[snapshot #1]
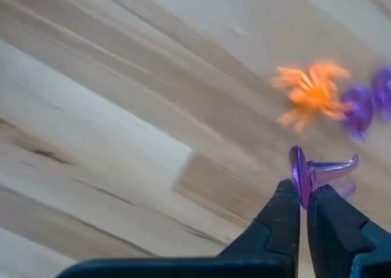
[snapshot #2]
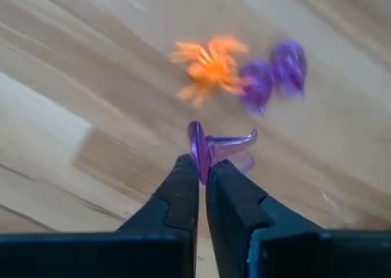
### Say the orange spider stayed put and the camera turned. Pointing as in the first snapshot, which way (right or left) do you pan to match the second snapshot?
right

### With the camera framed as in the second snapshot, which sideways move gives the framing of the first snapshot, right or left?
left

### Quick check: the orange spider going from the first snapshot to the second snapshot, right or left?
left

